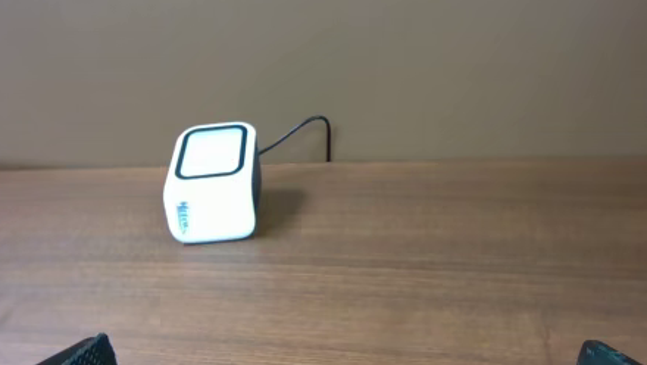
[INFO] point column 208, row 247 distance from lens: 19.0in
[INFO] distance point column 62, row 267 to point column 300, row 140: 12.3in
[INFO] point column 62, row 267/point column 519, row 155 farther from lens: point column 519, row 155
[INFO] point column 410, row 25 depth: 21.4in
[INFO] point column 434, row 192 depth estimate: 21.1in
